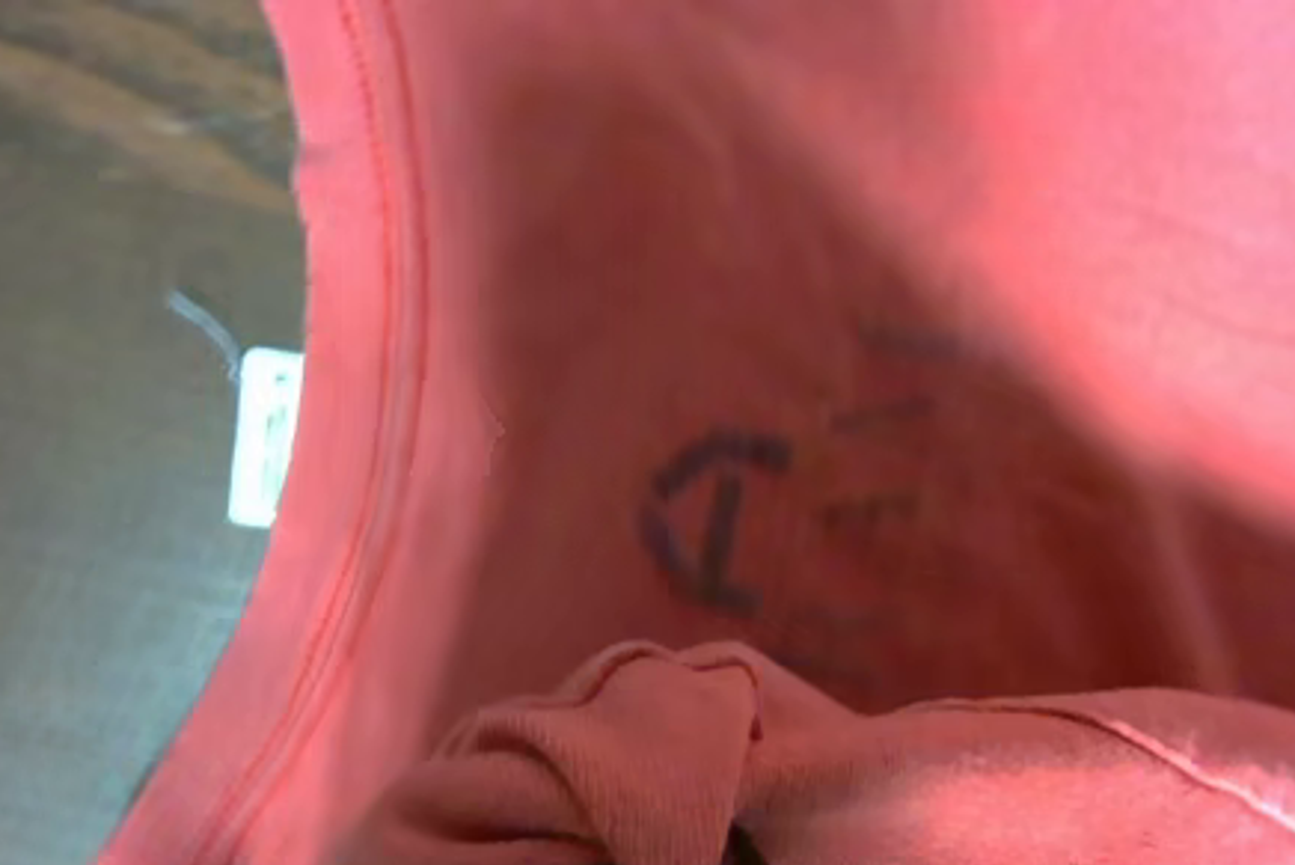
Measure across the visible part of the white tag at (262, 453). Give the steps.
Real size ~ 3.4 cm
Opposite edges: (255, 527), (272, 350)
Size in the image = sqrt((272 - 255)**2 + (527 - 350)**2) = 178 px
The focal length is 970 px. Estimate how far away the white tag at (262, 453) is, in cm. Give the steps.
Depth = focal length * real size / size in the image = 970 * 3.4 / 178 = 18.5 cm
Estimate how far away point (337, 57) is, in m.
0.171
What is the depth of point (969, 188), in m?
0.188
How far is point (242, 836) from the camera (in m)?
0.182
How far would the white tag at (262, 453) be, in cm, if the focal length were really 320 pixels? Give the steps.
Depth = focal length * real size / size in the image = 320 * 3.4 / 178 = 6.1 cm
